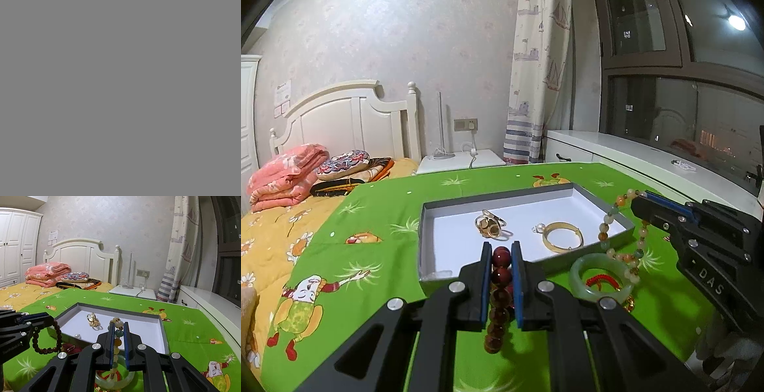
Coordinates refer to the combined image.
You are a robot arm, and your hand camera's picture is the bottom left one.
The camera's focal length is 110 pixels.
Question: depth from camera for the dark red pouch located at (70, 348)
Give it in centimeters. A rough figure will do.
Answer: 20 cm

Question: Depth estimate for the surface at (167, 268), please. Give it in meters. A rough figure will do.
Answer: 1.12 m

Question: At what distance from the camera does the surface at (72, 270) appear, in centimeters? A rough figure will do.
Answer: 165 cm

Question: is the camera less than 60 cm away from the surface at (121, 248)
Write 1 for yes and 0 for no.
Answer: 0

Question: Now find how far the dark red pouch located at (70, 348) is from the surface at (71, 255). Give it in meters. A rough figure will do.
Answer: 1.73 m

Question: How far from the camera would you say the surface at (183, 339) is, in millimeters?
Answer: 260 mm

